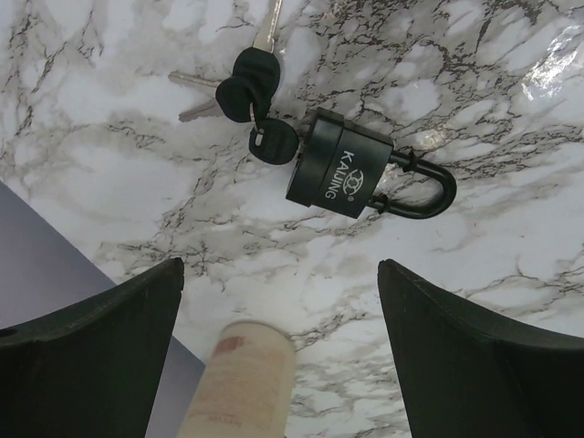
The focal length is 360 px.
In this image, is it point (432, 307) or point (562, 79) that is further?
point (562, 79)

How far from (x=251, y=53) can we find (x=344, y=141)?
0.071 metres

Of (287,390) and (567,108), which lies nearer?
(567,108)

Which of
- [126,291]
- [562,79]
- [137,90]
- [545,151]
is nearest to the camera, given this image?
[126,291]

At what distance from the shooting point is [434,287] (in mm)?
109

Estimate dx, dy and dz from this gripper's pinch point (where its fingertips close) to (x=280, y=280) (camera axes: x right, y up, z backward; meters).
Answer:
(-0.005, -0.028, -0.143)

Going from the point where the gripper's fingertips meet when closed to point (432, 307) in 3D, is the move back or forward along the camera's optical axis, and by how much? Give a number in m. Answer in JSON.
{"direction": "back", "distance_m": 0.057}

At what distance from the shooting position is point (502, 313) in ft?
0.898

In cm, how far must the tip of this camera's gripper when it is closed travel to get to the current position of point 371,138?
9.4

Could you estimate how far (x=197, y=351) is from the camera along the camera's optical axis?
1.184 ft

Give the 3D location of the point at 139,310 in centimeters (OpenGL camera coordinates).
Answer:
(-4.8, -2.7, -10.9)

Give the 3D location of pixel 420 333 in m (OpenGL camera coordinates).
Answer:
(0.036, -0.031, -0.101)

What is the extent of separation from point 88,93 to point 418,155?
218mm

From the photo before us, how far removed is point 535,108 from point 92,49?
0.262 m

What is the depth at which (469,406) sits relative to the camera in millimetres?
72

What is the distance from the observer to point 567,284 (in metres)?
0.251

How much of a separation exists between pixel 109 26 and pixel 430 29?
0.597 ft

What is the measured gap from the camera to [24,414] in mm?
65

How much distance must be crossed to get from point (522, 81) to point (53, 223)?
0.353 metres

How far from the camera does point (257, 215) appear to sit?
262mm

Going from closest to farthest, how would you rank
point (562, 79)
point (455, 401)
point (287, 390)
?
point (455, 401)
point (562, 79)
point (287, 390)

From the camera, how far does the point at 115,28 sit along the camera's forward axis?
209 mm

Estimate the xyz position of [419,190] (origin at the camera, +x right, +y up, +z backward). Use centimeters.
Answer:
(8.1, 2.2, -23.2)

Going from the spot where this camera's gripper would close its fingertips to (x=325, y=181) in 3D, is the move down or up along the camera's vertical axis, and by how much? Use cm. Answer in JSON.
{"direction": "up", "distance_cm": 4.3}

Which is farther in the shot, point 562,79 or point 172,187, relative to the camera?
point 172,187

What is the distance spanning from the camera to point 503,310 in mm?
272

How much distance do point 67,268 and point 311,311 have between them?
0.749ft
